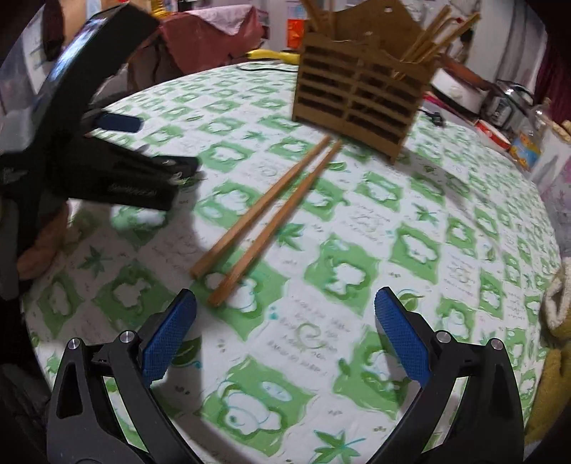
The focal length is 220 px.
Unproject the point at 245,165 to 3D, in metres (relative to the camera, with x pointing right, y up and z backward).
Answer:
(-0.036, 0.056, -0.187)

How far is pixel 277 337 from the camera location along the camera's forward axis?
104 mm

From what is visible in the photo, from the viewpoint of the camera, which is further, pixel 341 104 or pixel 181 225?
pixel 341 104

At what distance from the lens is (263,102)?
282mm

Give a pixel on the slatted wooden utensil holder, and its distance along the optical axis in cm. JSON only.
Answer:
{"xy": [360, 96], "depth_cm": 19.1}

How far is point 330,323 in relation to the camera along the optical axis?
0.365 feet

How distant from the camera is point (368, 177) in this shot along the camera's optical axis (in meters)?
0.196

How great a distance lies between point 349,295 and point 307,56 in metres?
0.238

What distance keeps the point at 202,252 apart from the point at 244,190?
6.1 cm

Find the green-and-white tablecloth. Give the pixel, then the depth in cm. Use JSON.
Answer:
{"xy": [410, 250], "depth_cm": 14.7}

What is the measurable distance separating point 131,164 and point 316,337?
13.9cm

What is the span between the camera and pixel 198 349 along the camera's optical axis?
3.71 inches

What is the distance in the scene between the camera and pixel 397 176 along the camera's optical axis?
203 mm

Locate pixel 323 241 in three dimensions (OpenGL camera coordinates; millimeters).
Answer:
(25, -9, -145)

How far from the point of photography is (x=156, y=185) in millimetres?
104

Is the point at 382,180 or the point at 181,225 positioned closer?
the point at 181,225

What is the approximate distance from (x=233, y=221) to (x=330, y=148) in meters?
0.134

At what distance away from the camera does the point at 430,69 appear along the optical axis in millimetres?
129

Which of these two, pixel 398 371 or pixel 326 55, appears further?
pixel 326 55
